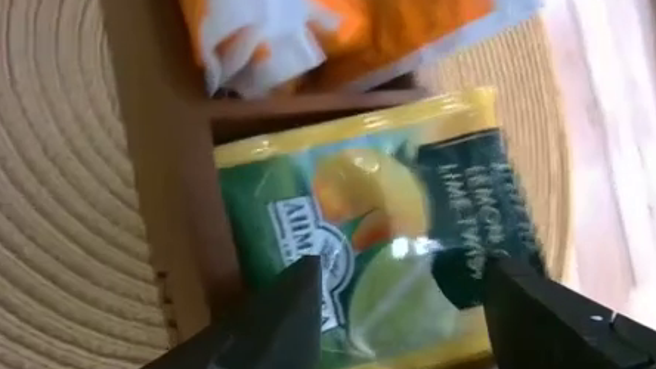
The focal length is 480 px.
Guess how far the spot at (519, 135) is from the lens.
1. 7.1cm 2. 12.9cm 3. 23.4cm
3.
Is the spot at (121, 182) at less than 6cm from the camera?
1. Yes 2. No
2.
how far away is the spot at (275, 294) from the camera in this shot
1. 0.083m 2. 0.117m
1.
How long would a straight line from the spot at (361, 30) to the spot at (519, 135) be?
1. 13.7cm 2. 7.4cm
1.
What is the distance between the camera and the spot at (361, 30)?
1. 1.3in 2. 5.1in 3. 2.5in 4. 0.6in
2.
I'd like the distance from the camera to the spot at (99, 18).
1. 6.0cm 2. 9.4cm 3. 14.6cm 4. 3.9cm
3.
